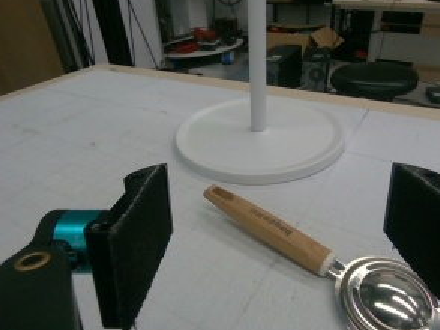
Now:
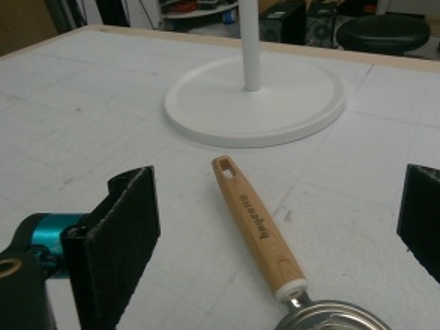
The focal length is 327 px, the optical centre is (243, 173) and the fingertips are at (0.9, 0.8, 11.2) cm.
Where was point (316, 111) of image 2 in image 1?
[318, 152]
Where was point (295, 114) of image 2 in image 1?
[299, 154]
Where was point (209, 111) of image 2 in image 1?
[218, 149]
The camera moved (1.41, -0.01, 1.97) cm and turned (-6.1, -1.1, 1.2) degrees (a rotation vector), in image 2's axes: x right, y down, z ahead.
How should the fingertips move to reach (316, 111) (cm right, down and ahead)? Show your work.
Match in image 1: (318, 152)
Lens distortion: small
Corrected for the turn = (318, 152) rotated by (6.1, 1.1, -1.2) degrees = (325, 115)
Parallax in x = 325 − 316 = 9 px, too small to triangulate
Depth by eye ≈ 32.3 cm
Right of the camera = (x − centre x) × depth ÷ focal length = (316 − 243) × 32.3 ÷ 327 = 7.2 cm
Down from the camera = (y − centre y) × depth ÷ focal length = (111 − 173) × 32.3 ÷ 327 = -6.1 cm
Offset = (right, down, depth) − fingertips = (7.2, -6.1, 32.3) − (0.9, 0.8, 11.2) = (6.3, -6.9, 21.1) cm
If I closed now, would that point be between the fingertips? no
